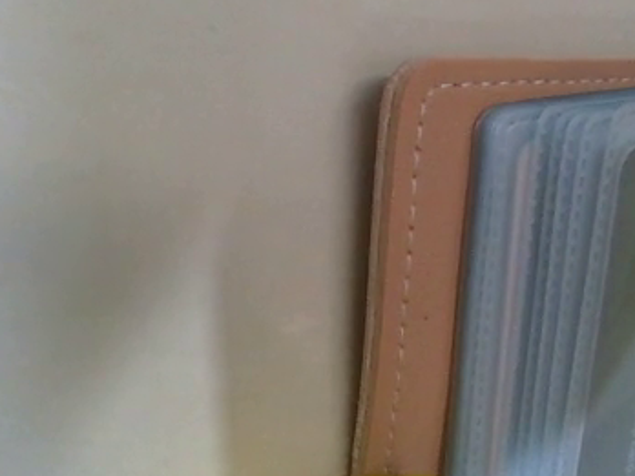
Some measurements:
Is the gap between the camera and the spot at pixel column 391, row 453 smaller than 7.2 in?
yes
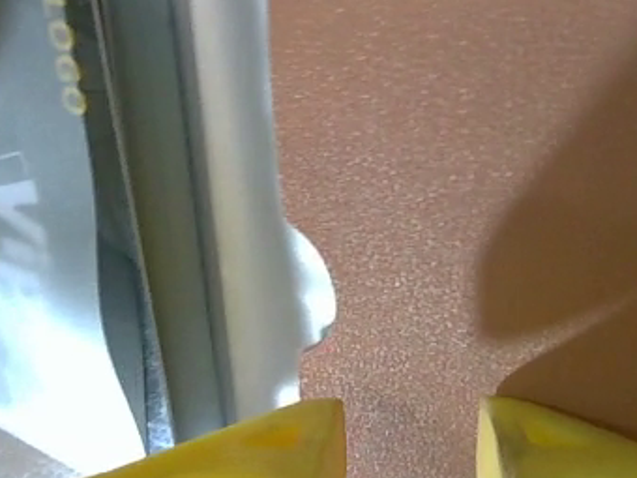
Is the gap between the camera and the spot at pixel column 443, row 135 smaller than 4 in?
yes
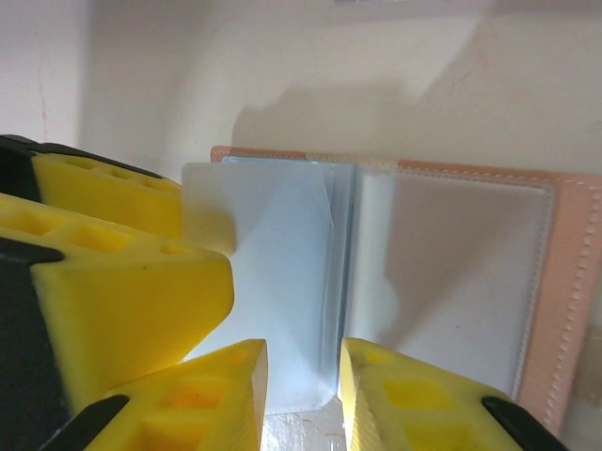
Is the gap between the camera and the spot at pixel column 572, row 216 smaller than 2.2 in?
no
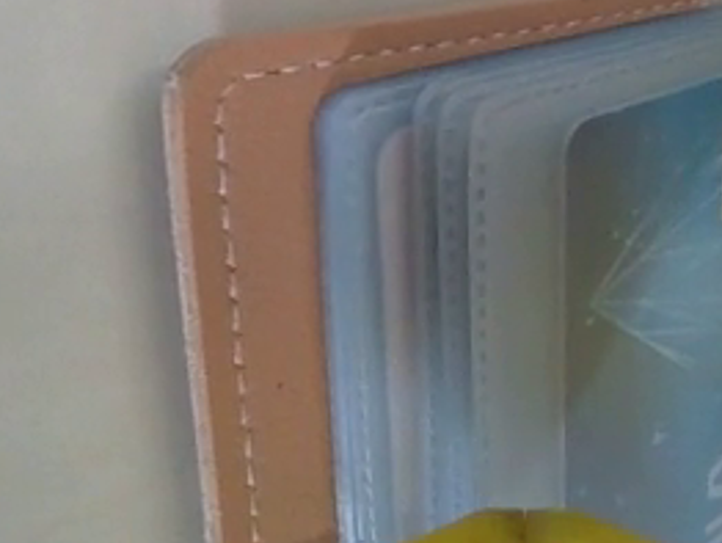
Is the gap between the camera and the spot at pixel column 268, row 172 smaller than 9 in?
yes
